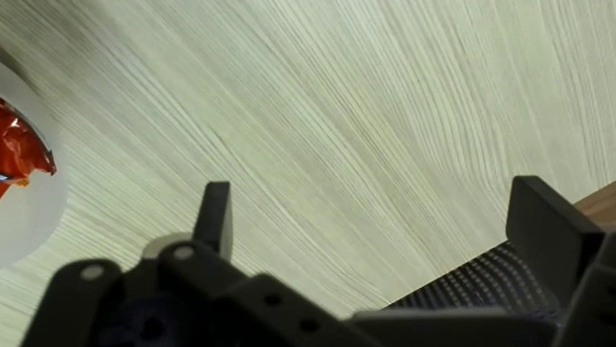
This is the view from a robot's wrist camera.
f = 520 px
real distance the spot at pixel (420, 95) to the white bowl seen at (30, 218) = 0.36 meters
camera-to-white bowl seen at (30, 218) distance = 0.39 meters
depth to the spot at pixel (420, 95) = 0.50 meters
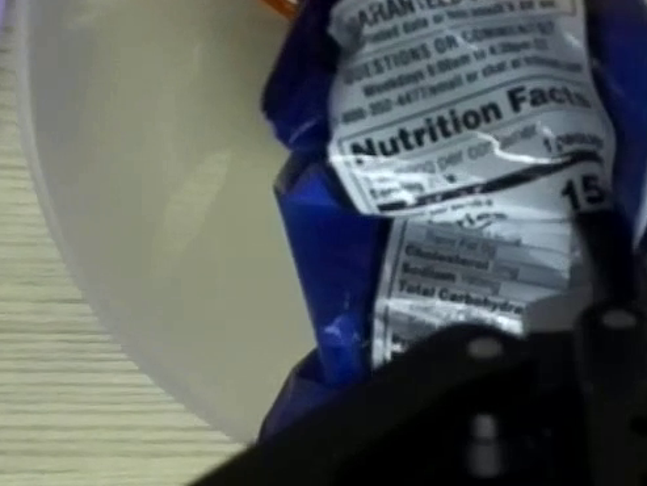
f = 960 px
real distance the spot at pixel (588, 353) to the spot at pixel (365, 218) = 0.05 meters
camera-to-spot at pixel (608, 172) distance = 0.14 meters
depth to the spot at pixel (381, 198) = 0.15 meters
